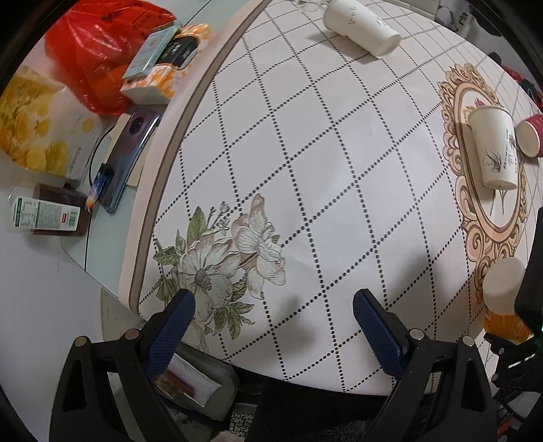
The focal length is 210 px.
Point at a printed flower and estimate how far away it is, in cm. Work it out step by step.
Location: (255, 240)
Endpoints: (241, 251), (277, 241)
Apparent size = sqrt((277 - 241)^2 + (251 - 241)^2) = 37 px
Real size ≈ 3.7 cm
Distance from the camera = focal length * real size / apparent size = 210 * 3.7 / 37 = 21.0 cm
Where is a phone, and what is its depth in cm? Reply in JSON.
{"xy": [142, 123], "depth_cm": 23.2}
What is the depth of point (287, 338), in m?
0.192
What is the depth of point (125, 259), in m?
0.234
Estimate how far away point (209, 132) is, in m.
0.219
